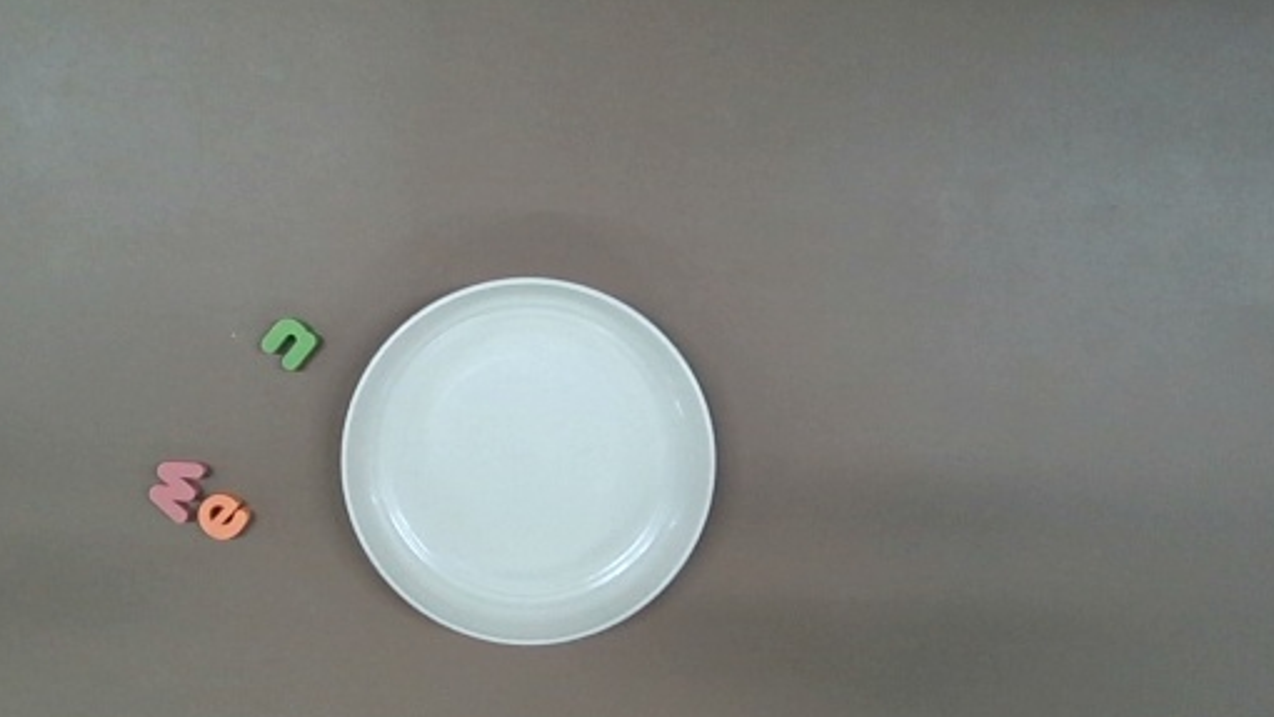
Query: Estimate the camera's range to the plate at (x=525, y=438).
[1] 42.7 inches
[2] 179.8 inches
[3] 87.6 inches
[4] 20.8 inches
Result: [4]
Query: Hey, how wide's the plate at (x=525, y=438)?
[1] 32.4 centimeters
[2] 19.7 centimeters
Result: [2]
